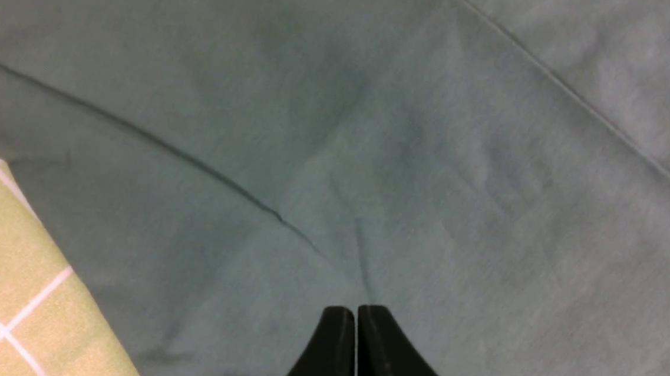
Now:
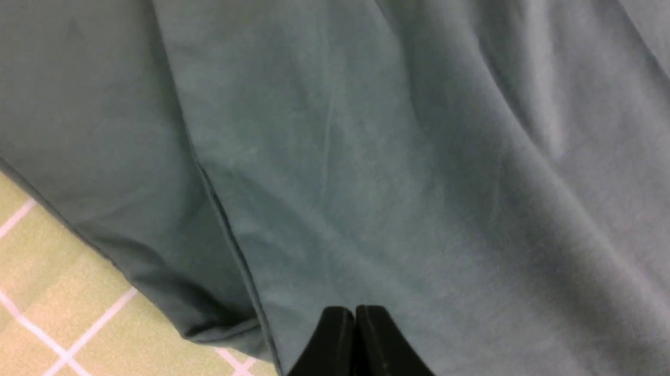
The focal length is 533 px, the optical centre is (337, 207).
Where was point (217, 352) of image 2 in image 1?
hidden
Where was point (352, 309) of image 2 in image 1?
on the gripper
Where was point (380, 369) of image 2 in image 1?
on the gripper
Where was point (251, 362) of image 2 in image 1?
hidden
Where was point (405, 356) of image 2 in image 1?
on the gripper
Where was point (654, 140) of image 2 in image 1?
out of view
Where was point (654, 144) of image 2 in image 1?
out of view
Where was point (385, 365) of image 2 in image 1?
on the gripper
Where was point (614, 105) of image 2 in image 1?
out of view
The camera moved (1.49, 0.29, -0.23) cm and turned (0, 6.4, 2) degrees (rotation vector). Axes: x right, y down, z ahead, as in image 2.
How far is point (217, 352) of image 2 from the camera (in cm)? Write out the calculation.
In image 1: hidden, so can't triangulate
Depth by eye ~ 19.9 cm
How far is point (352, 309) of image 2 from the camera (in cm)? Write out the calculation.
In image 1: it moves with the camera, so can't triangulate
Depth by eye ~ 20.2 cm
